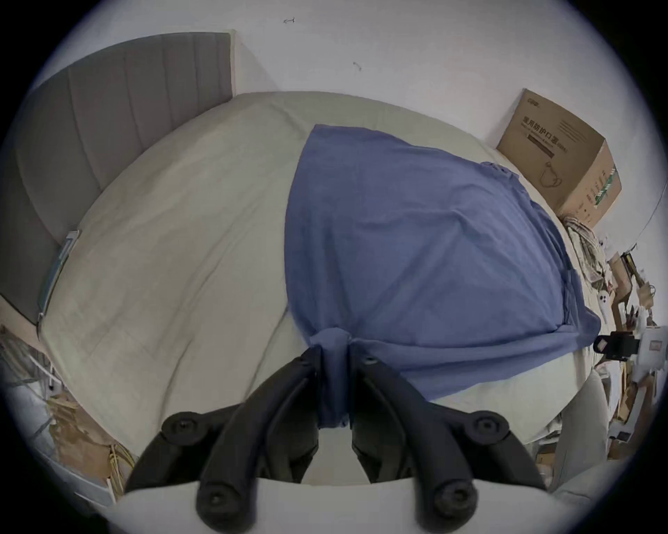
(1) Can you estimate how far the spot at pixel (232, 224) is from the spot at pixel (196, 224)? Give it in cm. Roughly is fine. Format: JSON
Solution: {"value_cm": 4}
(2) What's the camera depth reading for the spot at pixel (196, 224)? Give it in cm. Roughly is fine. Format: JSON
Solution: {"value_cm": 17}
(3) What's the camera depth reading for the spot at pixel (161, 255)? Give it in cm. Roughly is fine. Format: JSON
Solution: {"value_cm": 15}
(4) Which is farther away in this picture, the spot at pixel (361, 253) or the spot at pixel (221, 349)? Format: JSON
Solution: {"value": "spot at pixel (361, 253)"}
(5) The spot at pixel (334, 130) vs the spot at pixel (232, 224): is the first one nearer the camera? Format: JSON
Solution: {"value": false}
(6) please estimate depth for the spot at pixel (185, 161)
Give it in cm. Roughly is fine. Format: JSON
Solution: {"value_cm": 24}
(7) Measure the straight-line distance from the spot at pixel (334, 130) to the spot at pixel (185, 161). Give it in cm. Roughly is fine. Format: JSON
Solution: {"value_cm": 29}
